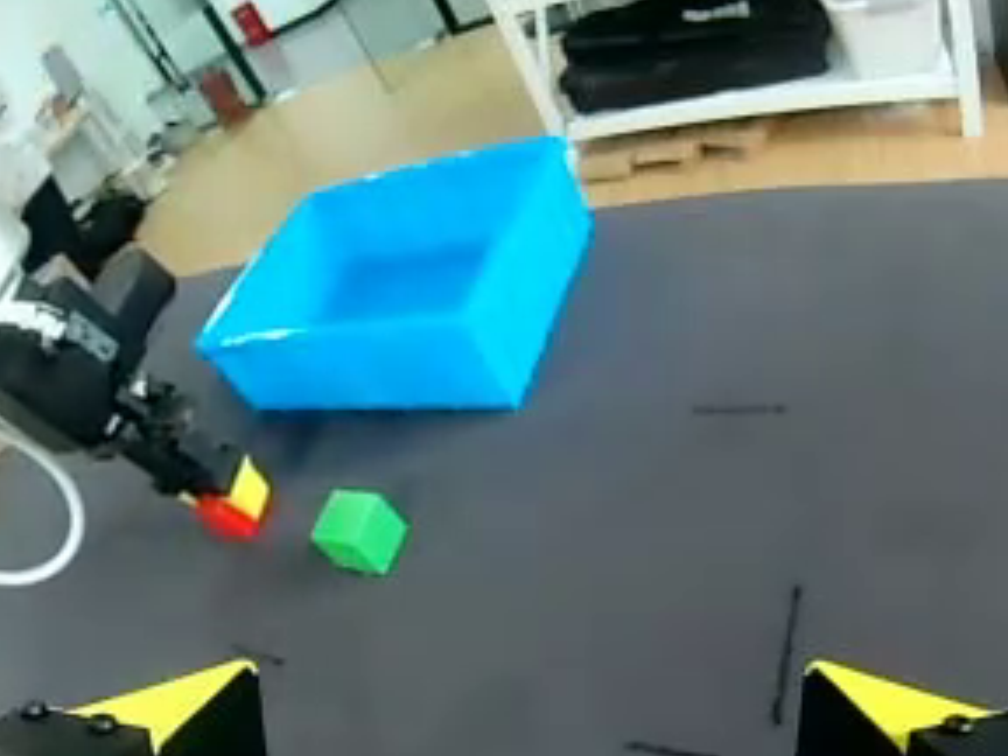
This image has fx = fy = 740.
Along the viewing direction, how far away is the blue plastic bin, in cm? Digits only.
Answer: 51.3
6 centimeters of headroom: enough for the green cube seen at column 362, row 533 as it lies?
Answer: Yes.
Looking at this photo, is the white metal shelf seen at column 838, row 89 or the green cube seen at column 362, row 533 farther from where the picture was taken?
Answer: white metal shelf
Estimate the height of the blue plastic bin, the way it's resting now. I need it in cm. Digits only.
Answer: 7.2
